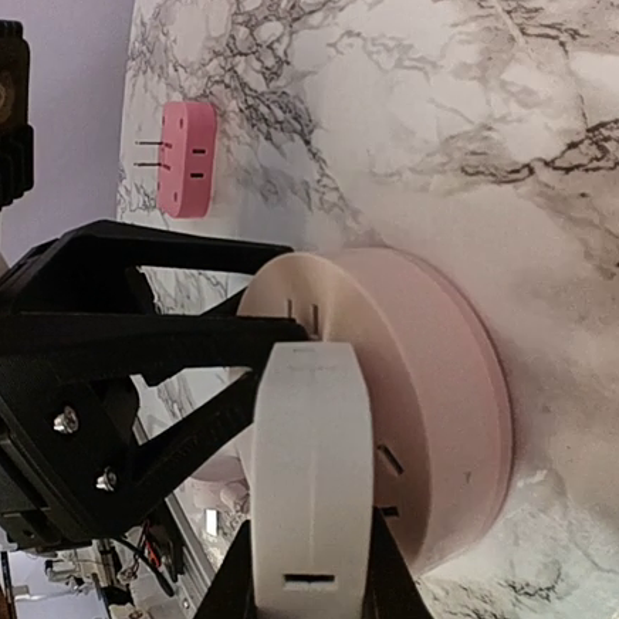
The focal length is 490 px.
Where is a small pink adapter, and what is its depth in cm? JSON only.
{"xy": [188, 122], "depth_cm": 23.8}
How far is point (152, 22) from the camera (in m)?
0.353
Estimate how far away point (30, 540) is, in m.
0.118
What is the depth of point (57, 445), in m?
0.107
